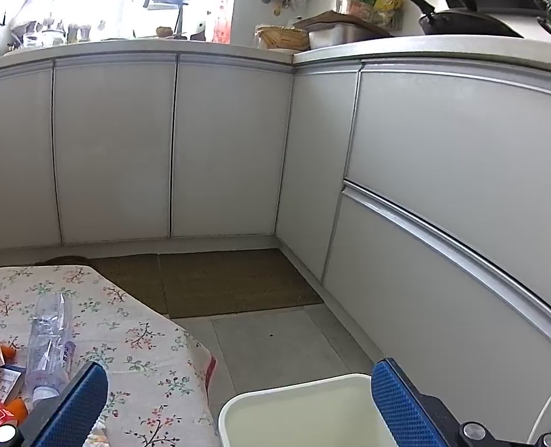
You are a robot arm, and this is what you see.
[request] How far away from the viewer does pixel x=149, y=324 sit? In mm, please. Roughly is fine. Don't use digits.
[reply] Four hundred twenty-one millimetres
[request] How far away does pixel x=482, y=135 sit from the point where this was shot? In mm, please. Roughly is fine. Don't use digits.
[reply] Four hundred forty-eight millimetres
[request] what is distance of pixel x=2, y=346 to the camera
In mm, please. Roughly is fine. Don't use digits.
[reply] Two hundred eighty-nine millimetres
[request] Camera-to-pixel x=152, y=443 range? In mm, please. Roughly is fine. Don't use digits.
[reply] Two hundred forty-nine millimetres
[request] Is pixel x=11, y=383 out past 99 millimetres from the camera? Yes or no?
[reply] Yes
